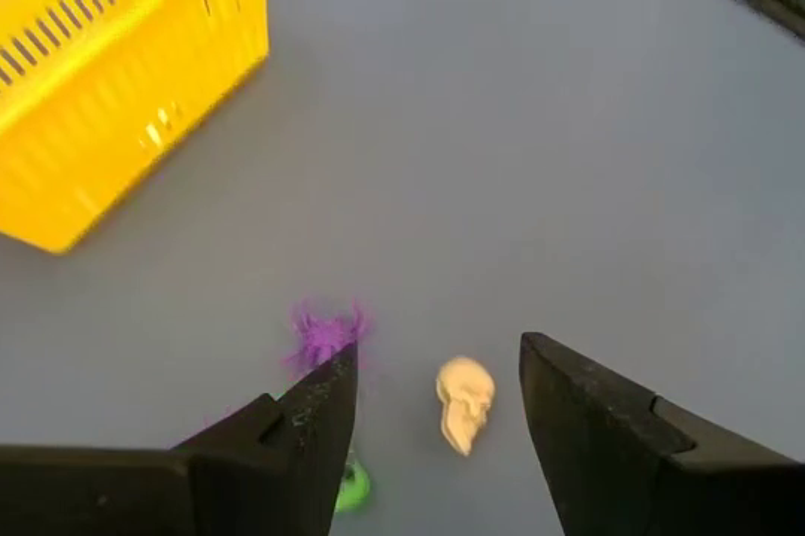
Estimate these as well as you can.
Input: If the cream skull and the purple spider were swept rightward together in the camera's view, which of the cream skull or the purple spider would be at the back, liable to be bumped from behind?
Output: The purple spider
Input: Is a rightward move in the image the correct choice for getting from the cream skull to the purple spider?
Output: No
